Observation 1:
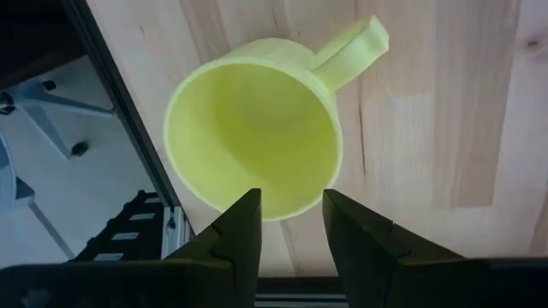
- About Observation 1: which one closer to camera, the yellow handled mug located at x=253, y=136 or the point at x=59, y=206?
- the yellow handled mug located at x=253, y=136
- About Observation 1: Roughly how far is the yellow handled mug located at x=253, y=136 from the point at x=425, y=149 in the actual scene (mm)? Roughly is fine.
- approximately 131mm
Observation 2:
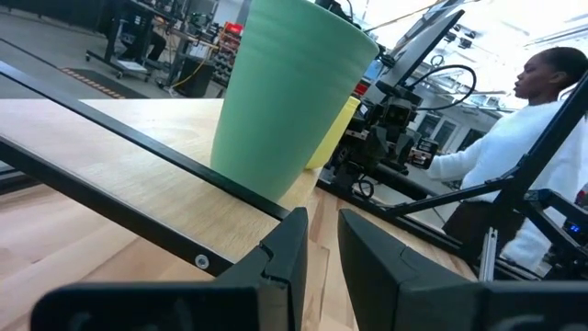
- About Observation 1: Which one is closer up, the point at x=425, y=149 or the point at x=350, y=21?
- the point at x=350, y=21
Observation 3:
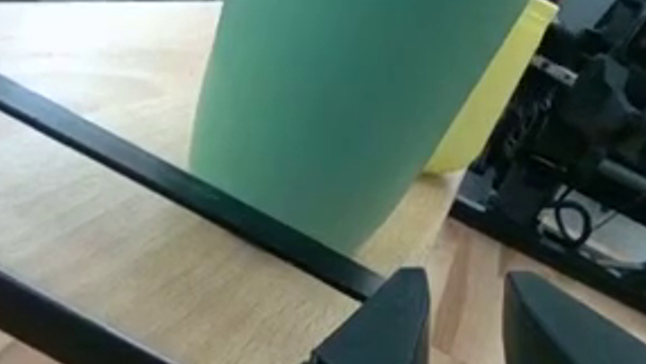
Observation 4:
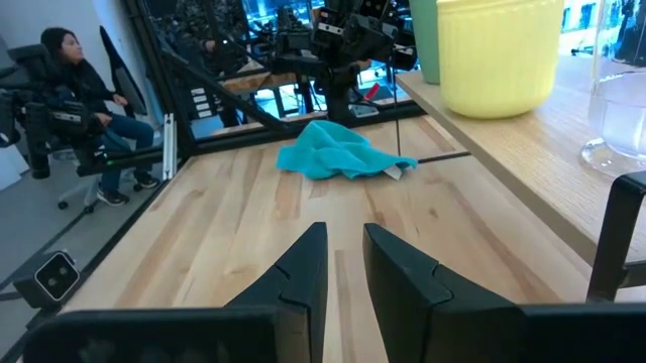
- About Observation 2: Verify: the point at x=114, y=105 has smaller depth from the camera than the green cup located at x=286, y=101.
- no
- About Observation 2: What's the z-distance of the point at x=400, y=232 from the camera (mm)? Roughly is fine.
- approximately 806mm
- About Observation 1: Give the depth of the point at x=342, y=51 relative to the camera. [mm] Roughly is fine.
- approximately 120mm
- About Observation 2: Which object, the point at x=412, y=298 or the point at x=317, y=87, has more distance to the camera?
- the point at x=317, y=87
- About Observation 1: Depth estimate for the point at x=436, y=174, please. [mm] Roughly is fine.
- approximately 218mm
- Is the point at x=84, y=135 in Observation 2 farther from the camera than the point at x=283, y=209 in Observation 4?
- no
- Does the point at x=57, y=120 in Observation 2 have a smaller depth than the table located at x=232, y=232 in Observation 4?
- yes
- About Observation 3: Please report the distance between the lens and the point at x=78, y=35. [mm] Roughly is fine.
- approximately 329mm
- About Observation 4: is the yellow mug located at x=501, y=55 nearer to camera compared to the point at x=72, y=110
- yes
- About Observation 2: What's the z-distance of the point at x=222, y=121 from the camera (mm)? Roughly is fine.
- approximately 207mm
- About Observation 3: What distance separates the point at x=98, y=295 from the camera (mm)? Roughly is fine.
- approximately 161mm
